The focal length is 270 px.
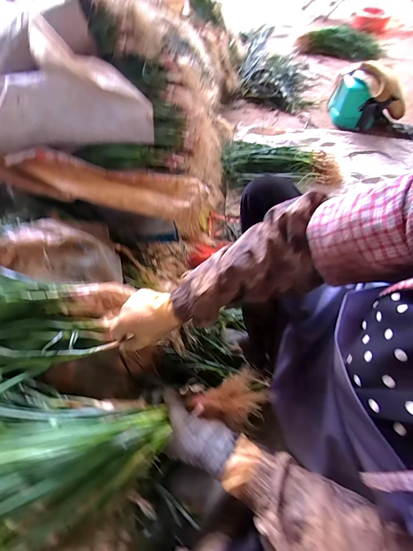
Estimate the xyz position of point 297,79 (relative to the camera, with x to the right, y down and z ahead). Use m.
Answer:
(0.460, -0.990, 1.340)

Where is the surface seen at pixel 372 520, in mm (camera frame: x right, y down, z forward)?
(180, 266, 289)

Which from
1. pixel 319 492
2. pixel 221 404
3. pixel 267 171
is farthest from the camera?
pixel 267 171

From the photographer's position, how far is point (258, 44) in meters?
1.484

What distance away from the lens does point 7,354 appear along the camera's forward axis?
1.495 ft

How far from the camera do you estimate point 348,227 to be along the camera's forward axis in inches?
11.64

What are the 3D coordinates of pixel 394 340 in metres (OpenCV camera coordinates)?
(0.155, 0.054, 0.220)

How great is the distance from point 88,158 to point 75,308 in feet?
1.377

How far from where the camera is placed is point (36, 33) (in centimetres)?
52.3

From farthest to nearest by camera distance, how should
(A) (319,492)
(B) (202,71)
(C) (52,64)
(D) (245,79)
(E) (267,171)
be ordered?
(D) (245,79)
(E) (267,171)
(B) (202,71)
(C) (52,64)
(A) (319,492)

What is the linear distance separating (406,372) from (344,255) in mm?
147

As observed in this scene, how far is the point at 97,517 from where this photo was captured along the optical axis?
46.9 cm

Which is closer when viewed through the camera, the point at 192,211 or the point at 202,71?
the point at 192,211

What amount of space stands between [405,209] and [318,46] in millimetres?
1676

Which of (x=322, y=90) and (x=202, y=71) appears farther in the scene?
(x=322, y=90)

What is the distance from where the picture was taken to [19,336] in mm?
480

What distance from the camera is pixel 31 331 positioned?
0.485m

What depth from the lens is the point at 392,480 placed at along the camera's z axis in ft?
0.722

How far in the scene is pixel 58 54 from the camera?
1.794 feet

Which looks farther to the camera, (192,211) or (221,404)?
(192,211)

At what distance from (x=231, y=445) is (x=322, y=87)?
160.7 centimetres

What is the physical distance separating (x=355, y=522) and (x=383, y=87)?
135.6cm

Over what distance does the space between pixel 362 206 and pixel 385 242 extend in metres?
0.046
